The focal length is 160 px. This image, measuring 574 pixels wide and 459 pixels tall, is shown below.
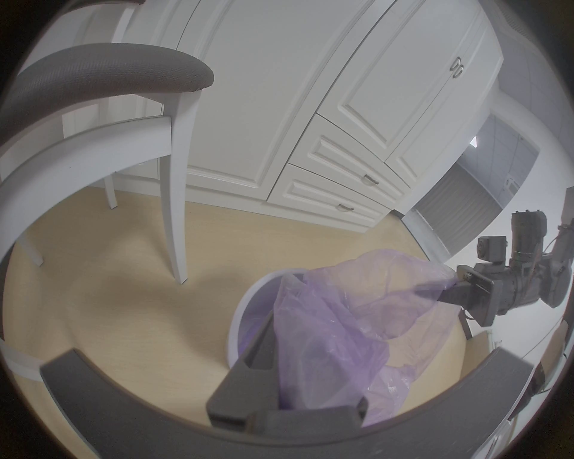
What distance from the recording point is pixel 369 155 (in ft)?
1.743

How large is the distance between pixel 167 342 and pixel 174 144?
392 mm

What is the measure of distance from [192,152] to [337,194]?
23.09 inches

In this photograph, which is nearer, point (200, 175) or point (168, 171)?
point (168, 171)

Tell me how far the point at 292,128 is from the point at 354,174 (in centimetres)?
32.7

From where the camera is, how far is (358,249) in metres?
0.879

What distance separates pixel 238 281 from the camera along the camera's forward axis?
1.426ft

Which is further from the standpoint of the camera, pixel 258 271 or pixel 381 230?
pixel 381 230

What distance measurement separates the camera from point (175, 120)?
0.348 ft

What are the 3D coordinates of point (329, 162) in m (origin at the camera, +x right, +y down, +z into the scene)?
(0.154, -0.247, 0.527)

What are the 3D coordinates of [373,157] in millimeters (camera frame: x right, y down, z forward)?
(348, -294, 539)

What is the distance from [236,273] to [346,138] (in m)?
0.569

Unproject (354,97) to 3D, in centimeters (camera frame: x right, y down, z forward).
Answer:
(20.3, -39.9, 35.4)

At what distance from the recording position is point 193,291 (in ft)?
1.153

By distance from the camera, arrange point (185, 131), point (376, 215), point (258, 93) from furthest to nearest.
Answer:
1. point (376, 215)
2. point (258, 93)
3. point (185, 131)

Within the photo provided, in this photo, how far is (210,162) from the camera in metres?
0.428

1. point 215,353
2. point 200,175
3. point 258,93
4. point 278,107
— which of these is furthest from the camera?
point 200,175

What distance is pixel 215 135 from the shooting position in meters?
0.369

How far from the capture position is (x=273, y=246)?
59.0cm

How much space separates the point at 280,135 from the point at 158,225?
47.4 centimetres

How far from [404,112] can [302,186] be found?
1.635 feet

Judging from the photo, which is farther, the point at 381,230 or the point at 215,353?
the point at 381,230

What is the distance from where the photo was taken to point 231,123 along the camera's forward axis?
1.173 ft
